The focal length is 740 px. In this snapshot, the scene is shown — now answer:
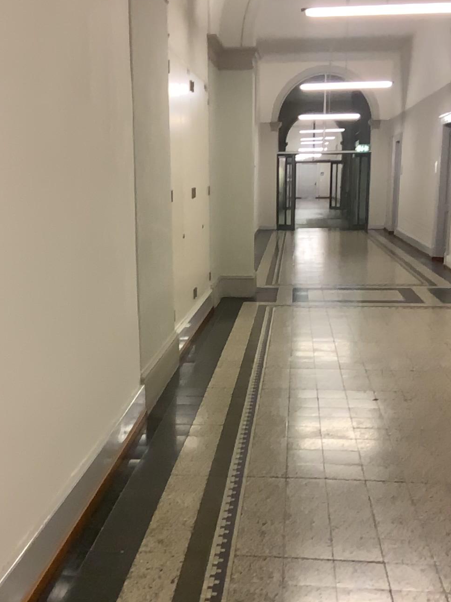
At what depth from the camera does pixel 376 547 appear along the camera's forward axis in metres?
3.02

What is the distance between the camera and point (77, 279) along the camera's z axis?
3395 mm

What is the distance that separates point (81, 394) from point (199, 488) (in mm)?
749

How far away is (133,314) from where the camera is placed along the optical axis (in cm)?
446

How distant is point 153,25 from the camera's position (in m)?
4.80

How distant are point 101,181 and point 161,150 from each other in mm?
1156

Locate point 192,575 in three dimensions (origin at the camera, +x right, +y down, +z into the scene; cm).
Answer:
(-13, 106, 283)

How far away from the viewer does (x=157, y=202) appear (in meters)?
4.88

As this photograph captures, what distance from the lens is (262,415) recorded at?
4675 mm

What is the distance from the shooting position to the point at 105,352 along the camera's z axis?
3.93 m

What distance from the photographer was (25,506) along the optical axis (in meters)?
2.70

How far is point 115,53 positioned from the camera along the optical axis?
385 centimetres

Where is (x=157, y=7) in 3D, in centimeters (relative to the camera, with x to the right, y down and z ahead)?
(-45, -192, 490)

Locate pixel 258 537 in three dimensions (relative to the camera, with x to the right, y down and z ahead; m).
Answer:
(0.14, 1.01, 3.12)
